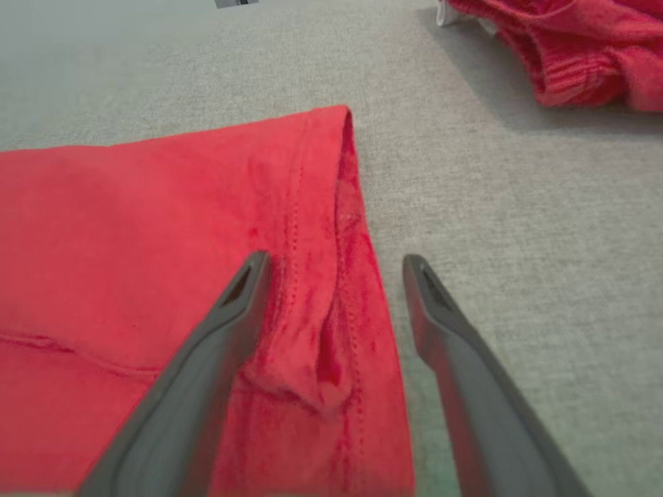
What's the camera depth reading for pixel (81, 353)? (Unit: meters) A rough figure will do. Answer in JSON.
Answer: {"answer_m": 0.11}
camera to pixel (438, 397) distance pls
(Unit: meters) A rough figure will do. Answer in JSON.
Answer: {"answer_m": 0.10}
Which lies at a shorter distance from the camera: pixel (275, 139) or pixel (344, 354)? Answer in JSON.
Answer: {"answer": "pixel (344, 354)"}
